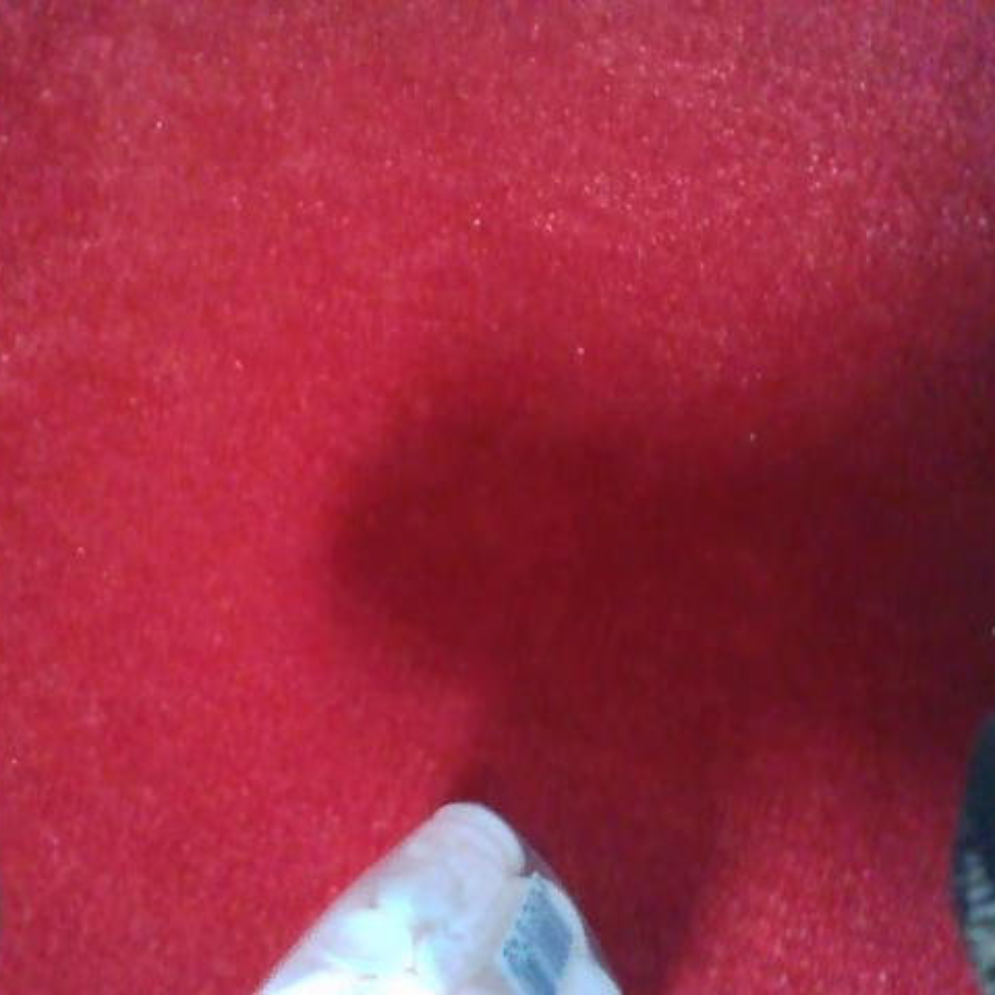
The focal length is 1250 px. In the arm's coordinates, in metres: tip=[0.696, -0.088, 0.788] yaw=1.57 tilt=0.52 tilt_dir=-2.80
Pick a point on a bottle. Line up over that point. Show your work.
Bottle: pixel (446, 921)
Going straight down, the gripper lands at: (527, 765)
Error right in the picture ≈ -0.003 m
Error up in the picture ≈ -0.010 m
Picture right, in the arm's axes = (cos(yaw), sin(yaw)) = (cos(1.57), sin(1.57)) = (0.001, 1.000)
Picture up, in the arm's axes = (-sin(yaw), cos(yaw)) = (-1.000, 0.001)
Move = error right · picture right + error up · picture up = -0.003 · (0.001, 1.000) + (-0.010) · (-1.000, 0.001) = (0.010, -0.003) m
Goal = tip + move = (0.696, -0.088) + (0.010, -0.003) = (0.706, -0.091) m
Length of the move = √(0.010² + (-0.003)²) = 0.010 m
Lined up before moving (within 0.02 m)? 0.010 < 0.02, so yes
